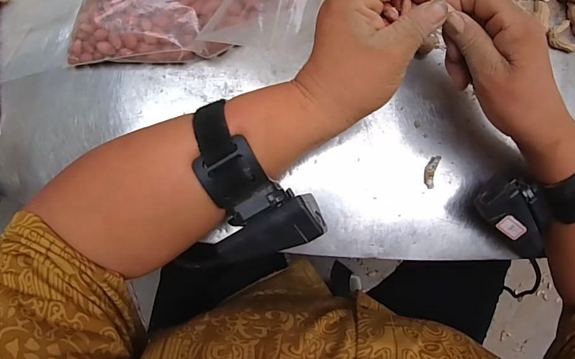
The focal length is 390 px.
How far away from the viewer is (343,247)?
0.288 m

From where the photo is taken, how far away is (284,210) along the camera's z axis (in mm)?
238

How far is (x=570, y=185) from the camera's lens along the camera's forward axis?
0.684 ft

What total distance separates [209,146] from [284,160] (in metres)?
0.045

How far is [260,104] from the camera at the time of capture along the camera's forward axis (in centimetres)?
22.2

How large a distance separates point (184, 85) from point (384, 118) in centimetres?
16.0

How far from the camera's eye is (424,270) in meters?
0.505

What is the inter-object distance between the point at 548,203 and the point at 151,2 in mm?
337

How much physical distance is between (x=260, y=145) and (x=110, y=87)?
16.2 centimetres

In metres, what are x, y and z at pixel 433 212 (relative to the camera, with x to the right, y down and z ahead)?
(0.113, 0.028, 0.286)

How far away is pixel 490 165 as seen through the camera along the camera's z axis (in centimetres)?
28.6

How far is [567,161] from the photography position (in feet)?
0.666

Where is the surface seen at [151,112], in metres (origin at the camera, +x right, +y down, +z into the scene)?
(-0.110, -0.050, 0.291)

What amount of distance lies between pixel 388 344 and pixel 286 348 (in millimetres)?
73

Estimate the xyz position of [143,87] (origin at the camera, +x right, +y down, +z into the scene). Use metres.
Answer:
(-0.119, -0.071, 0.293)

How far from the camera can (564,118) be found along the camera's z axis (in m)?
0.202

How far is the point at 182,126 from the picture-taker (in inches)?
8.91
